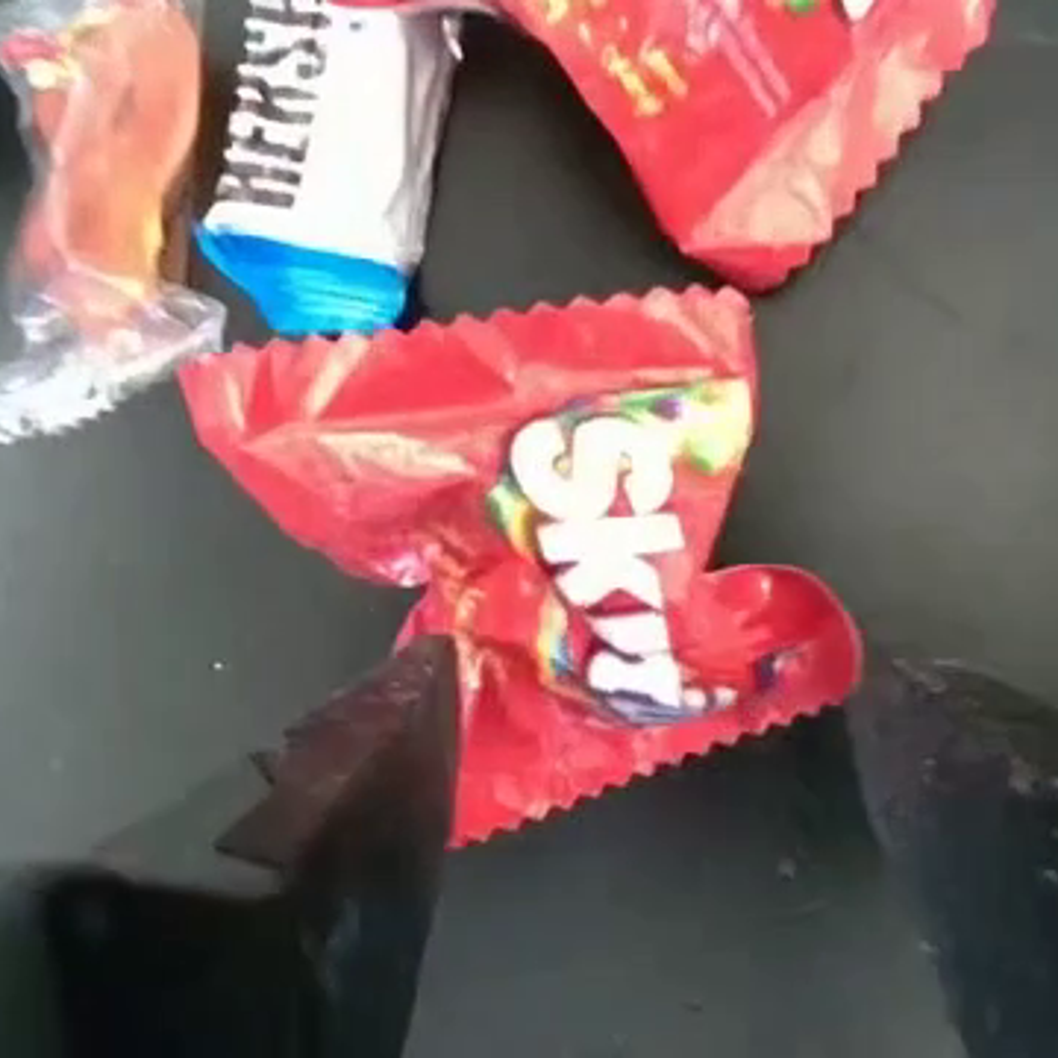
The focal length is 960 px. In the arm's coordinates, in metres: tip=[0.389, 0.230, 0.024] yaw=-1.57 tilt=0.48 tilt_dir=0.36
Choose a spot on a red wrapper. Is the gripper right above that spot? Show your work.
Red wrapper: pixel (498, 456)
Spot straight below the gripper: (648, 685)
Offset right in the picture: about -0.012 m
Offset up in the picture: about 0.023 m
Picture right, in the arm's axes = (cos(yaw), sin(yaw)) = (cos(-1.57), sin(-1.57)) = (0.001, -1.000)
Picture up, in the arm's axes = (-sin(yaw), cos(yaw)) = (1.000, 0.001)
Move = offset right * picture right + offset up * picture up = -0.012 * (0.001, -1.000) + 0.023 * (1.000, 0.001) = (0.023, 0.012) m
Target = tip + move = (0.389, 0.230) + (0.023, 0.012) = (0.412, 0.242) m
Distance to move = sqrt(0.023^2 + 0.012^2) = 0.026 m
Lined up (within 0.02 m)? 0.026 >= 0.02, so no
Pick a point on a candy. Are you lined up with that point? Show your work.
Candy: pixel (95, 57)
Spot straight below the gripper: (648, 685)
Offset right in the picture: about -0.071 m
Offset up in the picture: about 0.081 m
Picture right, in the arm's axes = (cos(yaw), sin(yaw)) = (cos(-1.57), sin(-1.57)) = (0.001, -1.000)
Picture up, in the arm's axes = (-sin(yaw), cos(yaw)) = (1.000, 0.001)
Move = offset right * picture right + offset up * picture up = -0.071 * (0.001, -1.000) + 0.081 * (1.000, 0.001) = (0.081, 0.071) m
Target = tip + move = (0.389, 0.230) + (0.081, 0.071) = (0.470, 0.301) m
Distance to move = sqrt(0.081^2 + 0.071^2) = 0.108 m
Lined up (within 0.02 m)? 0.108 >= 0.02, so no
